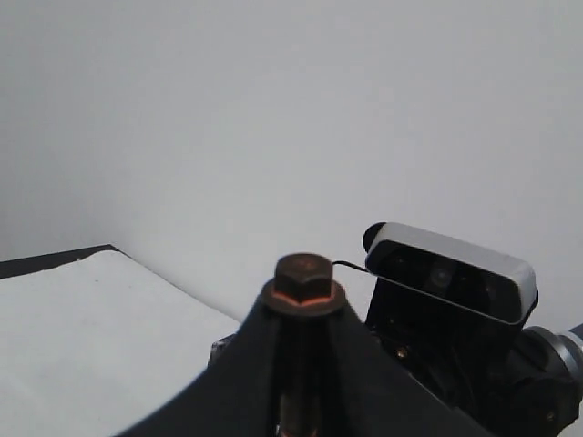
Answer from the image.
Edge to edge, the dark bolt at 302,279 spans 1.4 cm.
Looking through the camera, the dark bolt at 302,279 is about 10.4 cm away.
